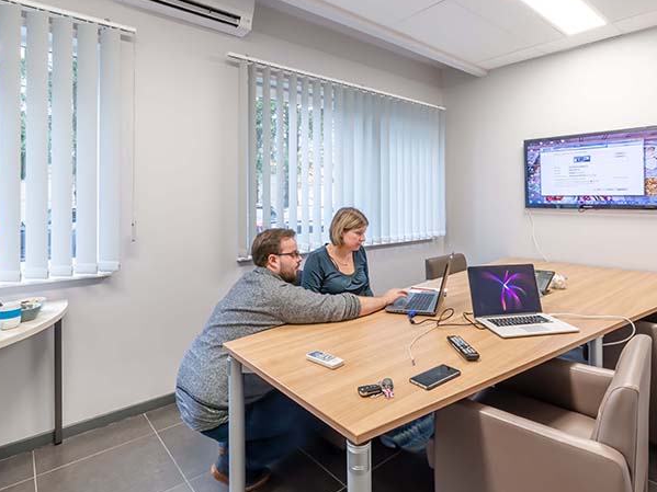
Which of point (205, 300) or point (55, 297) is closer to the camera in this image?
point (55, 297)

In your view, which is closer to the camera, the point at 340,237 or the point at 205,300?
the point at 340,237

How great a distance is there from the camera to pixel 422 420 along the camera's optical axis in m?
2.02

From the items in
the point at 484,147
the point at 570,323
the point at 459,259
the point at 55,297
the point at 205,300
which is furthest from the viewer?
the point at 484,147

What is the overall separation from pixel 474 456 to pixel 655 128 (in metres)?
3.05

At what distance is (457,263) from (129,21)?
298cm

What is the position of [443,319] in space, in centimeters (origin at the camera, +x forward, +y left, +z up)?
(190, -57, -35)

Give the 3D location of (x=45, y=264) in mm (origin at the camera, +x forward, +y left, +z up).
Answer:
(2262, 1510, -84)

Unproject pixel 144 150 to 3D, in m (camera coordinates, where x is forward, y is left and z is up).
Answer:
(2.54, 1.15, 0.62)

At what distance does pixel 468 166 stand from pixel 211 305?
300 centimetres

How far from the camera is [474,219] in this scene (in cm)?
416

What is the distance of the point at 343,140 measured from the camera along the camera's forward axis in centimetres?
337

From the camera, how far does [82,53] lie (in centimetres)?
227

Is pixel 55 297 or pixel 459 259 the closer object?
pixel 55 297

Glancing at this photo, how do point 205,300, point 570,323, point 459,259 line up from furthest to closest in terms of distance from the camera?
1. point 459,259
2. point 205,300
3. point 570,323

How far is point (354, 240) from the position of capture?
7.92 ft

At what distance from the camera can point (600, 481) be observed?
1004 millimetres

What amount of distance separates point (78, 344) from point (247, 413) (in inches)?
51.2

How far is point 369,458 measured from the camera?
1.09 m

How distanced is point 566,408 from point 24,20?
329 centimetres

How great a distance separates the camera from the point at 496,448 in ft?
3.93

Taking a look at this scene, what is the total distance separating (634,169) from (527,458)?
291 centimetres

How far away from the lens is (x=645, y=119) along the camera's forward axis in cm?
287
